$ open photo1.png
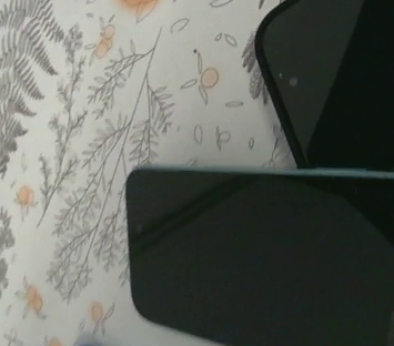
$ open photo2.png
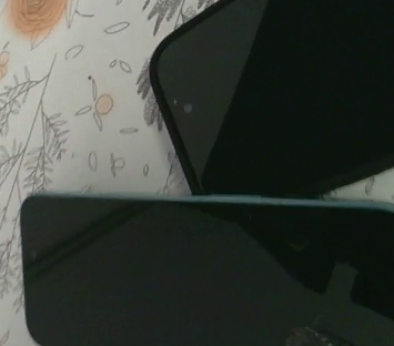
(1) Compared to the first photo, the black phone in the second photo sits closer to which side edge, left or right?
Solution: Left.
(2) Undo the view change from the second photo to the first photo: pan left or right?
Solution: Right.
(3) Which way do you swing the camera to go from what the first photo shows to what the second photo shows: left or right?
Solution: Right.
